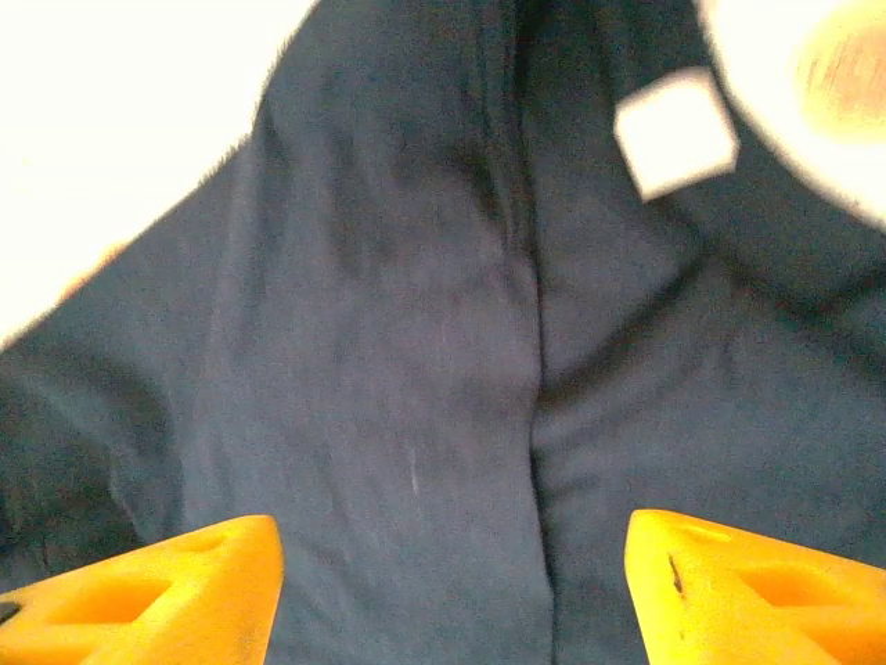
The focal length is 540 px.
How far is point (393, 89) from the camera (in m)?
0.20
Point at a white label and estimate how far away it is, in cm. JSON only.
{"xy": [674, 132], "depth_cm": 15.9}
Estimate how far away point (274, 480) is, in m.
0.25
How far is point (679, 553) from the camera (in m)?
0.07
